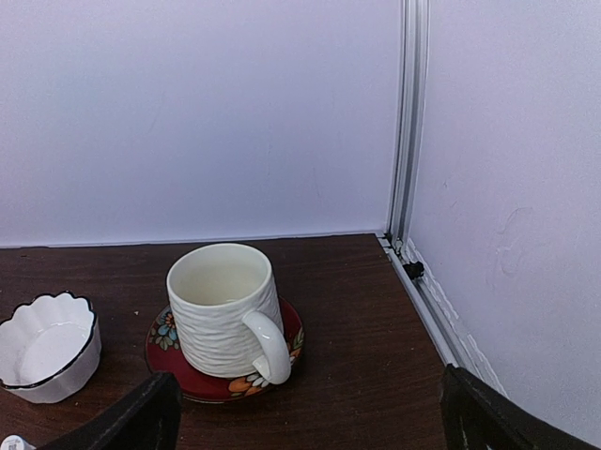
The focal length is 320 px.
how far past pixel (315,409) is pixel (357,25), depth-wise
In mm, please. No need to be exact. Don't use digits.
one hundred fifty-eight millimetres

For this image, determine the depth of the ribbed mug at (221,310). In mm, please. No need to be exact. Don't use digits.
two hundred twenty millimetres

Is it the case that pixel (462,386) is closer to the camera than pixel (249,221)? Write 1 for yes and 0 for no.
1

Please report the distance between the lens and pixel (568,344). In mm, please. No need to be exact. Don't use digits.
one hundred seventy-six millimetres

Hey, which is nearer the camera, pixel (256,372) or pixel (433,35)?
pixel (256,372)

